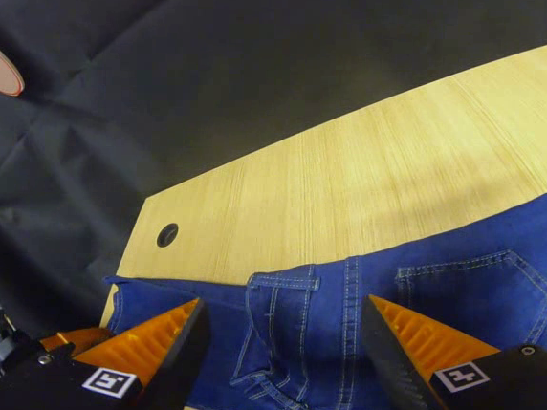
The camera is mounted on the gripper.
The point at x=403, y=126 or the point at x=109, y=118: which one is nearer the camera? point at x=403, y=126
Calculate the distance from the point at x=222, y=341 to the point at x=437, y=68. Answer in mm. 483
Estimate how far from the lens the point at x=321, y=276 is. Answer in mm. 228
